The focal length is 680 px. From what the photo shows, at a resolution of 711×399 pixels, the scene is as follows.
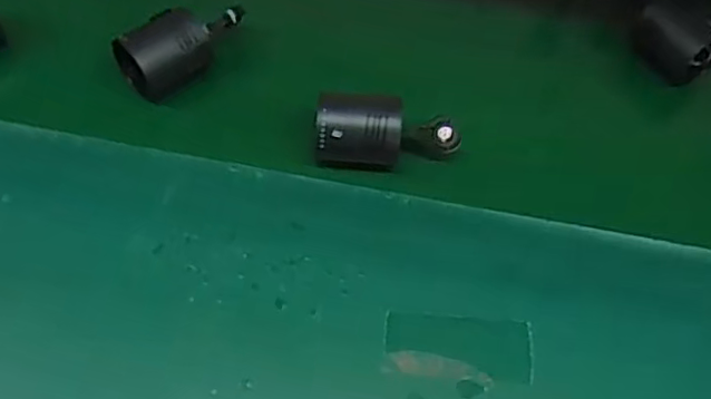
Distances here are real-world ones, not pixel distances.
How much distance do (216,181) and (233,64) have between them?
731mm

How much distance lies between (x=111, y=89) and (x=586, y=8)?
2.454ft

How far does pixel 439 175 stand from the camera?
1181mm

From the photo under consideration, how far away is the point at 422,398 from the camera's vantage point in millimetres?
444

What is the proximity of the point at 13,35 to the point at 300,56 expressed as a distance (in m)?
0.467

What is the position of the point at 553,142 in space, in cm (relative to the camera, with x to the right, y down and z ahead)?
(32.1, -9.3, 109.7)

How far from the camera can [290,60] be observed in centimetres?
122.0

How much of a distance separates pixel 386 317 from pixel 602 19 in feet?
2.452

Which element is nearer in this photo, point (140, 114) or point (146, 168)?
point (146, 168)

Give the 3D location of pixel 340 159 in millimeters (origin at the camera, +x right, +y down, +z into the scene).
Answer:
(-12, -32, 540)

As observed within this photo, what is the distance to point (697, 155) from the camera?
1.022 metres

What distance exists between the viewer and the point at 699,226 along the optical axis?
106.9cm

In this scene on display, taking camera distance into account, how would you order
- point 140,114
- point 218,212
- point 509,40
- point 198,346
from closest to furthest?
point 198,346
point 218,212
point 140,114
point 509,40

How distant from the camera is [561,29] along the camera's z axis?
1.063 m

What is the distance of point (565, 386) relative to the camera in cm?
44.7

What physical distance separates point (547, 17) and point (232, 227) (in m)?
0.757

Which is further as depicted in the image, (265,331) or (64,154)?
(64,154)

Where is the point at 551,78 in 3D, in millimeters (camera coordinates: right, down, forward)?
(314, -194, 1086)

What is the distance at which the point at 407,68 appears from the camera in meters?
1.188

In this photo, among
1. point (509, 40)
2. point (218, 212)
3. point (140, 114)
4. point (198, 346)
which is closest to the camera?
point (198, 346)

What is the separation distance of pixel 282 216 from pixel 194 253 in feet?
0.232

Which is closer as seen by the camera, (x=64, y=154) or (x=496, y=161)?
(x=64, y=154)

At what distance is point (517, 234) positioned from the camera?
51.1 cm
